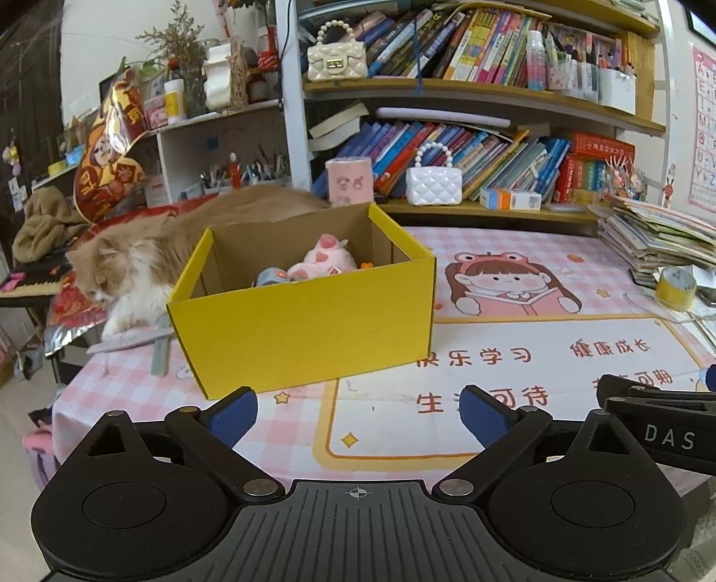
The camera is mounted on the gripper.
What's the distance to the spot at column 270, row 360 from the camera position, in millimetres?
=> Approximately 298 mm
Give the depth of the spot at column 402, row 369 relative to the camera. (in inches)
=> Approximately 13.3 in
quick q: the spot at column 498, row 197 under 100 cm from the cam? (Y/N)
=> Y
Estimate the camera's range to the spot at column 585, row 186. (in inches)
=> Approximately 28.6 in
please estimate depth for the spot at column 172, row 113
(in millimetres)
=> Approximately 666 mm
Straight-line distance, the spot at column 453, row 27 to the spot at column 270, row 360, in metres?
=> Approximately 0.764 m
